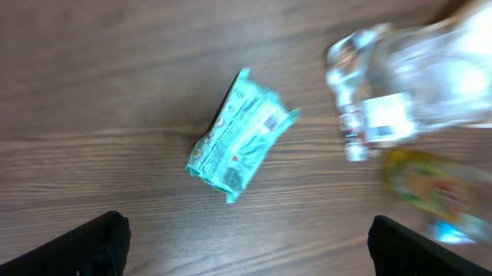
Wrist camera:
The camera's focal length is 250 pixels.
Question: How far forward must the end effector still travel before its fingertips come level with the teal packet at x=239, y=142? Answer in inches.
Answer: approximately 6 inches

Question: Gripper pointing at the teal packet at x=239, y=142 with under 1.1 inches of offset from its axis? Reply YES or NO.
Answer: NO

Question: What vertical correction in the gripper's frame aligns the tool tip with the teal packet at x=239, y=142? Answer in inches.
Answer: down by 2 inches

